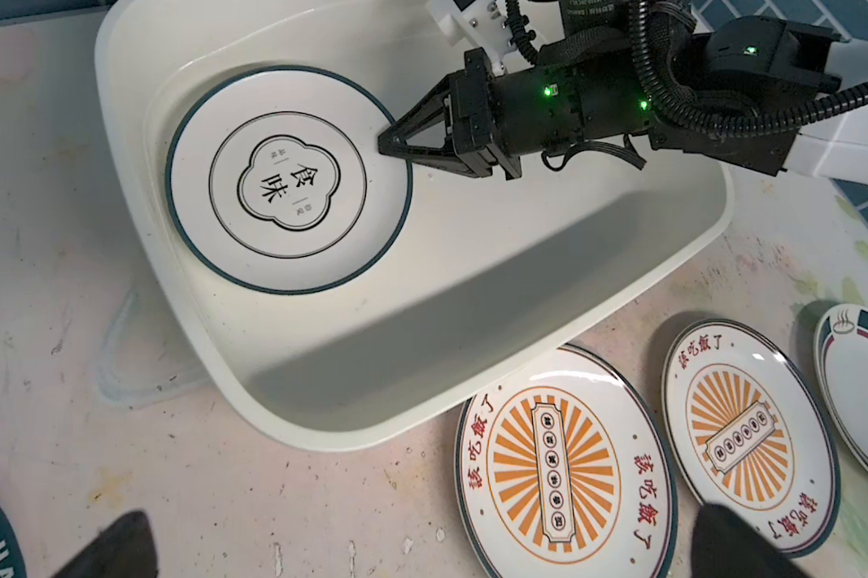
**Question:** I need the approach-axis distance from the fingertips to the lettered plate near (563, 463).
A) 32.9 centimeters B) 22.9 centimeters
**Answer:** B)

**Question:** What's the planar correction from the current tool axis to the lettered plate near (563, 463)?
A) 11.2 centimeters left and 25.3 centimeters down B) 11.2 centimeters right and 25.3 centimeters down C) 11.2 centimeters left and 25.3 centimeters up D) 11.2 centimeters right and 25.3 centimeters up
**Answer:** B)

